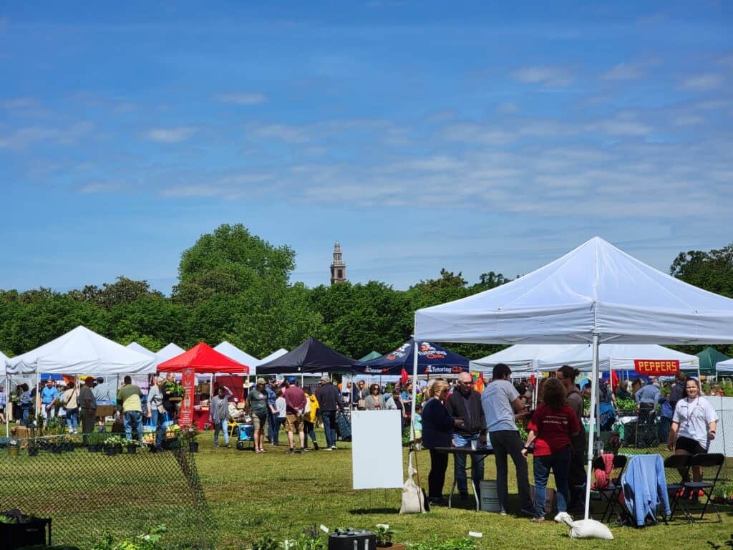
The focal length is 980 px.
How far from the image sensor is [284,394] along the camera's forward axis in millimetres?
21891

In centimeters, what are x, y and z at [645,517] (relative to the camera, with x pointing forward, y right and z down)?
(1029, 292, 254)

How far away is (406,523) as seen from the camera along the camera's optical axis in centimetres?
1026

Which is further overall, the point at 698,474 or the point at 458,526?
the point at 698,474

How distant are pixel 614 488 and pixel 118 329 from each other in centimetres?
6494

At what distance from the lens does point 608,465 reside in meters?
10.9

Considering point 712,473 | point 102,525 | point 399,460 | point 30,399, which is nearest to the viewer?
point 102,525

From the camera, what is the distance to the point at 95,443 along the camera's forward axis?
974 centimetres

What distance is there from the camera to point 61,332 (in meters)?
69.6

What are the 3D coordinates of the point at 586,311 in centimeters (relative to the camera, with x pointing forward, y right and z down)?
(1046, 235, 39)

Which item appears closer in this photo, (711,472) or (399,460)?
(399,460)

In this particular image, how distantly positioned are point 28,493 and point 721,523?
7376 mm

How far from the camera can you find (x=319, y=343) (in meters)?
28.3

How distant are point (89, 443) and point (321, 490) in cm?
485

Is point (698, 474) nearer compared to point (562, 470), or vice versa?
point (562, 470)

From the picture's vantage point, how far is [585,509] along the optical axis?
33.7 feet

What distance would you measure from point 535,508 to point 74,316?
63.2m

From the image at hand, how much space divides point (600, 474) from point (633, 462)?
55 cm

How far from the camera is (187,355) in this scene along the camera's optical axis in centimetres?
2675

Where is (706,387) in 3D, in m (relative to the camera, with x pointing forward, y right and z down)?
(36.38, 12.59, 4.18)

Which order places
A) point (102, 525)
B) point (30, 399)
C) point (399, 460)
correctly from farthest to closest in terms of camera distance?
point (30, 399) → point (399, 460) → point (102, 525)

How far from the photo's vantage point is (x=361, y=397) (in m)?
27.2

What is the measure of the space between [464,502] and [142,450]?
4.71 m
